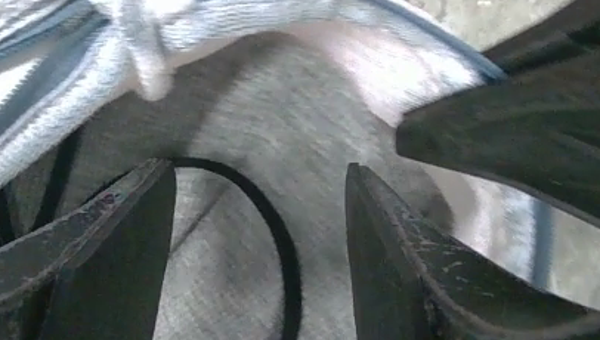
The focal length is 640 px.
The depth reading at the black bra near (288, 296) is 18.2 centimetres.
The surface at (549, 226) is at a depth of 14.9 centimetres.
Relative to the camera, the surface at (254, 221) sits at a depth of 18.1 centimetres.
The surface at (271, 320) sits 18.4 centimetres from the camera.
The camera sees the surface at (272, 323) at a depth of 18.4 centimetres.
